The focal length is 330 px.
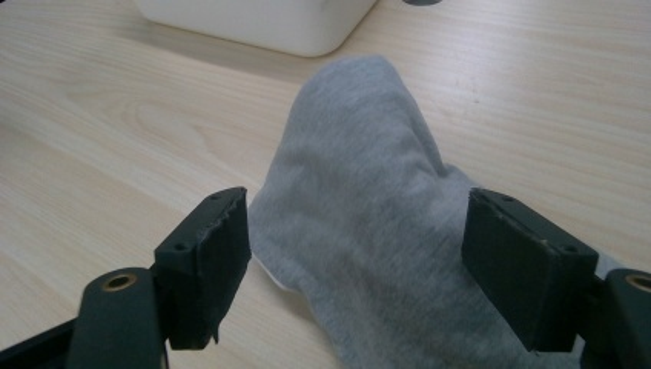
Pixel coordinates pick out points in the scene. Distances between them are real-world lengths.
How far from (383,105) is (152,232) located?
183 mm

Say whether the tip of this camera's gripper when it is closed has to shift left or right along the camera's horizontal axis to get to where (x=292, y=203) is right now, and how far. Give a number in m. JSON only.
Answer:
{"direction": "left", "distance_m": 0.025}

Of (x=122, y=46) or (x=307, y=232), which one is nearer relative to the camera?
(x=307, y=232)

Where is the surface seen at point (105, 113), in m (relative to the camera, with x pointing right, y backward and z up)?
(-0.204, -0.307, 0.066)

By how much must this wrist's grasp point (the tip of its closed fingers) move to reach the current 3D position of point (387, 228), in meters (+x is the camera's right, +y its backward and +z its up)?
(0.012, 0.000, -0.008)

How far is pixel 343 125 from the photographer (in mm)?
134

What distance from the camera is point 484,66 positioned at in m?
0.286

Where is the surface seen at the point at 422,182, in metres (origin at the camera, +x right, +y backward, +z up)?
(0.033, -0.112, 0.001)

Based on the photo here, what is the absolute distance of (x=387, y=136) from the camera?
0.397ft

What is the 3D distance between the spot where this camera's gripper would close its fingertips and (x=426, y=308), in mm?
40

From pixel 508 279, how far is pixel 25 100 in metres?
0.442

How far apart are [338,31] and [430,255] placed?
0.829 ft

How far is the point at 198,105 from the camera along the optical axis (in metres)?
0.297

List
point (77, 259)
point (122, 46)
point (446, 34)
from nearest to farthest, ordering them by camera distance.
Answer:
point (77, 259) < point (446, 34) < point (122, 46)

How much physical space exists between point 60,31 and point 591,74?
56.3cm

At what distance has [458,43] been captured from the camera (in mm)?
307

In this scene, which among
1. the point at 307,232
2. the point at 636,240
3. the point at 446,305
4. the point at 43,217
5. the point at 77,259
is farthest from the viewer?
the point at 43,217

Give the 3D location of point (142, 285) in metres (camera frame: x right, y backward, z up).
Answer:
(-0.034, -0.062, -0.019)

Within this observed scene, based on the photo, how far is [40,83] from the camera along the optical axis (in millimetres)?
347

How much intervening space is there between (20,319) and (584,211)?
35.1 centimetres

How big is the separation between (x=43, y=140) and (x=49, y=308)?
16.7 cm

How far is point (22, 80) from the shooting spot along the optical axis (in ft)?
1.162

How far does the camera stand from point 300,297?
0.629 feet

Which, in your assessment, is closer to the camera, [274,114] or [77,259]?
[77,259]

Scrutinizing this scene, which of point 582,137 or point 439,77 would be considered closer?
point 582,137

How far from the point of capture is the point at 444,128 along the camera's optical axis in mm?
251

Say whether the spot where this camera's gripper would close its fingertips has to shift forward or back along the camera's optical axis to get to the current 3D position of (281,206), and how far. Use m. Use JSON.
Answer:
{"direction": "forward", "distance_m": 0.059}
